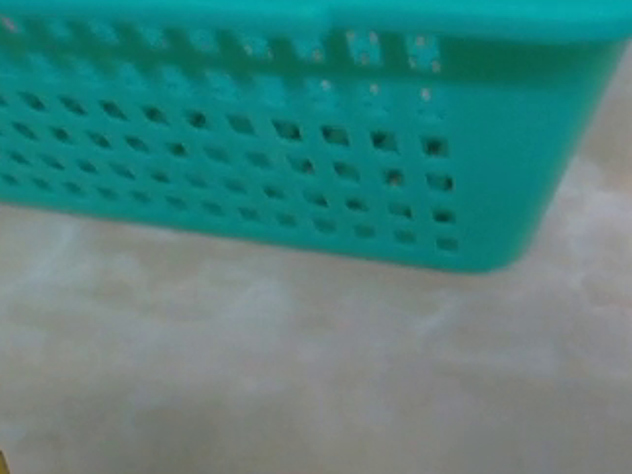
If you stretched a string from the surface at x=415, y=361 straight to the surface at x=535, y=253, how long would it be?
4.8cm
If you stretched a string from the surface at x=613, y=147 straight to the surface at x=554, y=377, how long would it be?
8.8cm
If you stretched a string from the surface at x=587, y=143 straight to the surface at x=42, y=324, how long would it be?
16.9cm
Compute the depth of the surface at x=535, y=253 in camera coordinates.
20.9cm
